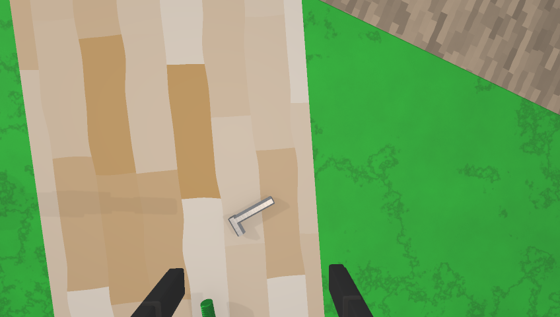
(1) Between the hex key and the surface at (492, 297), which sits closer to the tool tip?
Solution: the hex key
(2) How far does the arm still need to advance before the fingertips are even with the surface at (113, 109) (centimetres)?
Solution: 11.8 centimetres
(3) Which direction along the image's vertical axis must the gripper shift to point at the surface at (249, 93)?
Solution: up
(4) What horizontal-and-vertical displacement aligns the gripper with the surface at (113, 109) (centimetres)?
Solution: 14.5 centimetres to the left, 10.2 centimetres up
